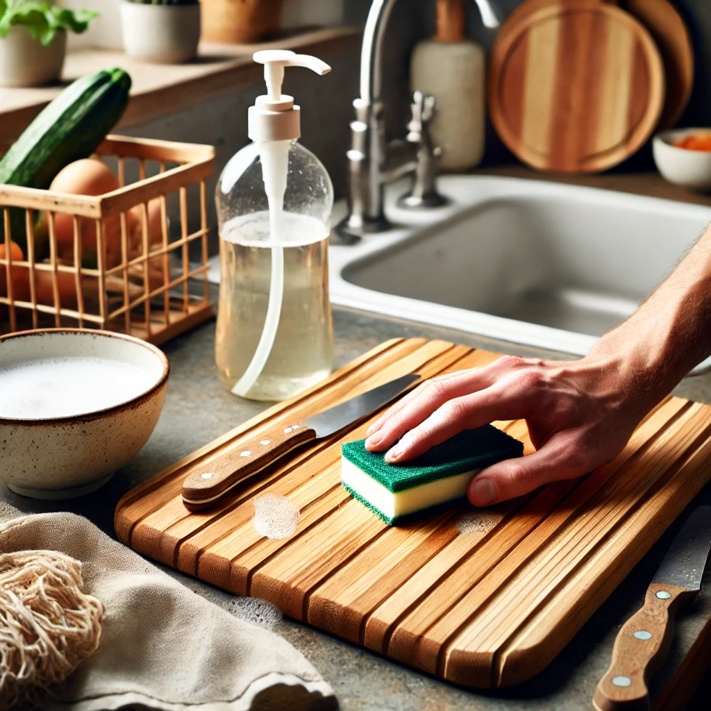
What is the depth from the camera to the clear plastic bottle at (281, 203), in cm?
100.0
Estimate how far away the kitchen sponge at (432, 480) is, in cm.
78.6
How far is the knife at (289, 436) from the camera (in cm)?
86.1
